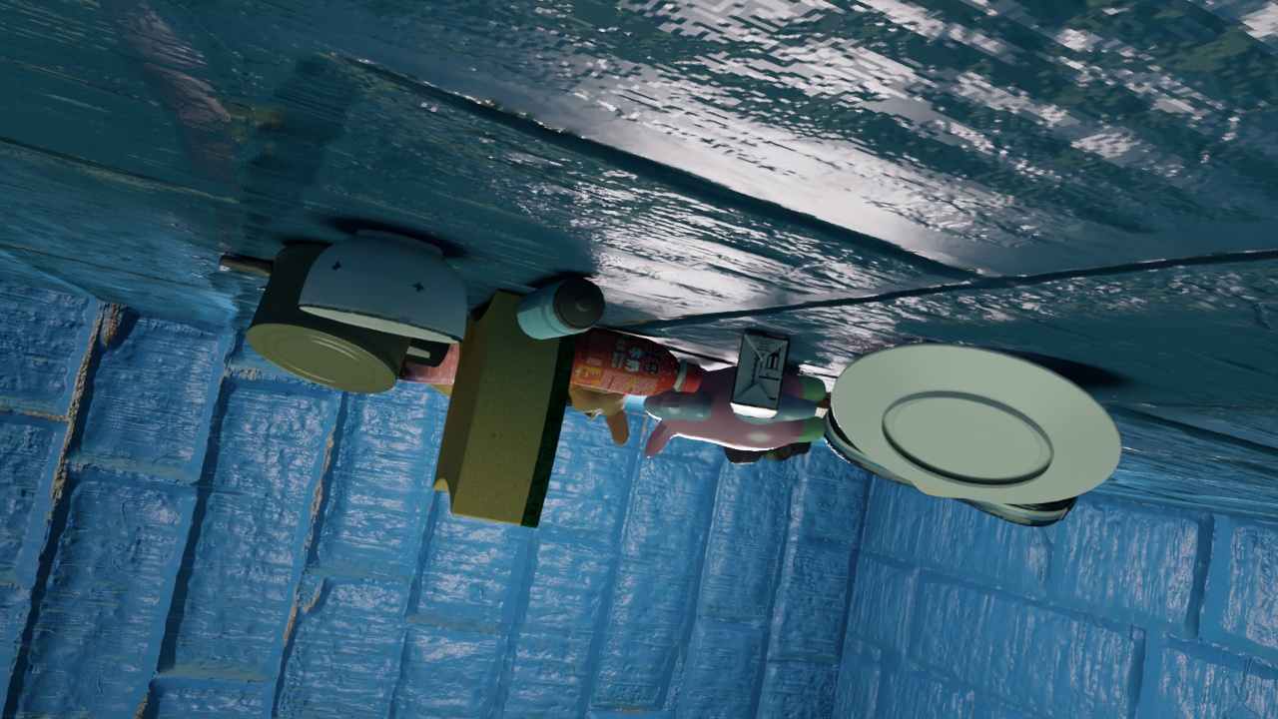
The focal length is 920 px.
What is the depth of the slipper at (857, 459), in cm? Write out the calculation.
Edges: (824, 434), (1065, 516)
Actual span across the line of sight ≈ 25.6 cm
Apparent span = √((1065 - 824)² + (516 - 434)²) = 255 px
Distance from the camera = focal length · actual span / apparent span = 920 · 25.6 / 255 = 92.4 cm
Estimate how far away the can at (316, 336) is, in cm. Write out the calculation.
Edges: (264, 291), (409, 346)
Actual span across the line of sight ≈ 13.0 cm
Apparent span = √((409 - 264)² + (346 - 291)²) = 155 px
Distance from the camera = focal length · actual span / apparent span = 920 · 13.0 / 155 = 77.2 cm
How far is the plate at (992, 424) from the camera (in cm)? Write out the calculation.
Edges: (830, 406), (1120, 441)
Actual span across the line of sight ≈ 22.1 cm
Apparent span = √((1120 - 830)² + (441 - 406)²) = 292 px
Distance from the camera = focal length · actual span / apparent span = 920 · 22.1 / 292 = 69.6 cm
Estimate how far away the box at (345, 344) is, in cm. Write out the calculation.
Edges: (271, 273), (437, 366)
Actual span across the line of sight ≈ 20.4 cm
Apparent span = √((437 - 271)² + (366 - 273)²) = 190 px
Distance from the camera = focal length · actual span / apparent span = 920 · 20.4 / 190 = 98.8 cm
